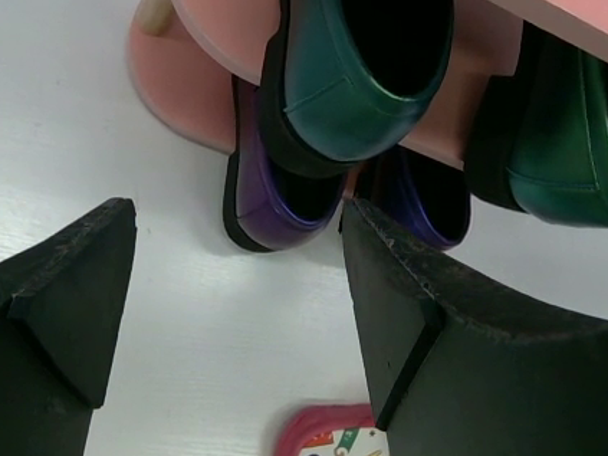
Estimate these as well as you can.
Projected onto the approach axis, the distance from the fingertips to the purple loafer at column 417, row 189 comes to 19 cm.
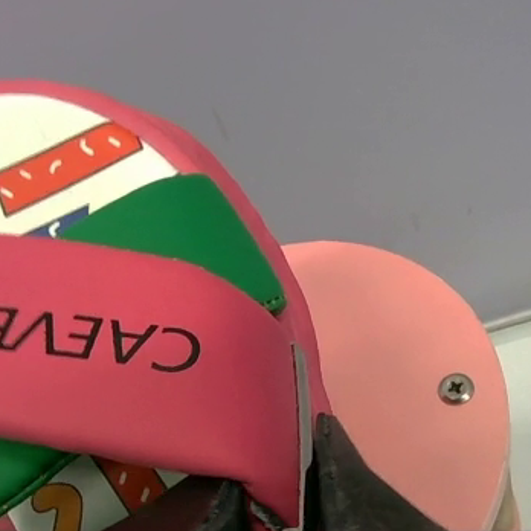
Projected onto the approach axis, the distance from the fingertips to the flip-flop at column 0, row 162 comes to 5 cm.
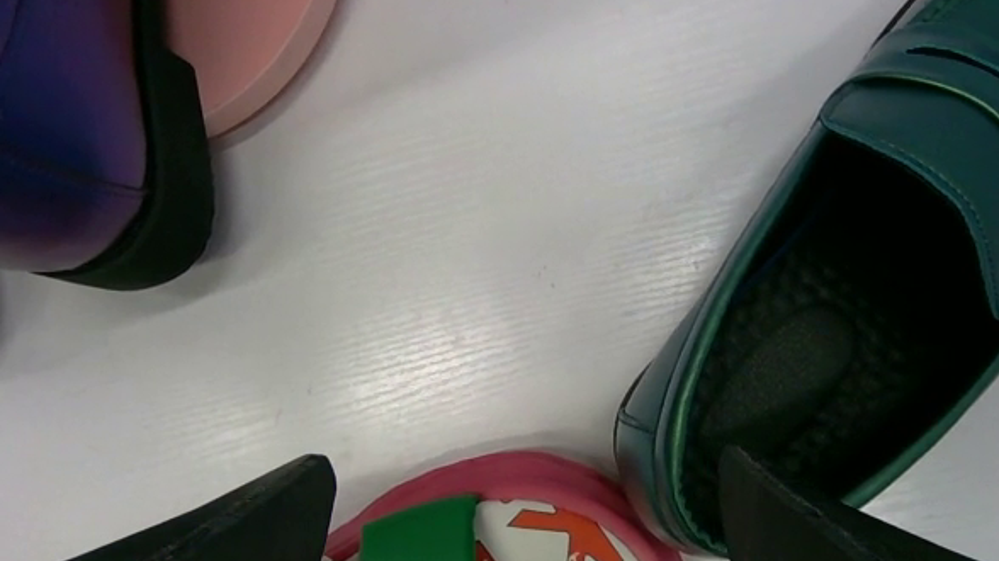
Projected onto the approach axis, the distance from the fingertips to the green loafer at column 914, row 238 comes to 10 cm.
